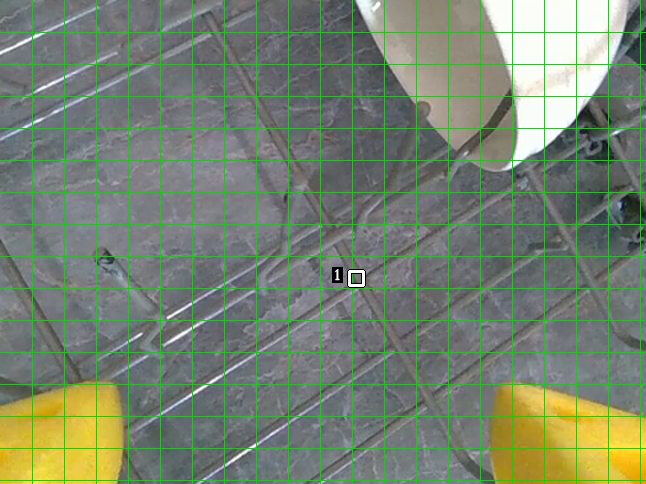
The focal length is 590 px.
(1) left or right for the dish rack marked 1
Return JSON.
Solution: {"estimate": "right"}
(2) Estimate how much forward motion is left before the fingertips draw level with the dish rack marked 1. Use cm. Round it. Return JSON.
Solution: {"estimate_cm": 14}
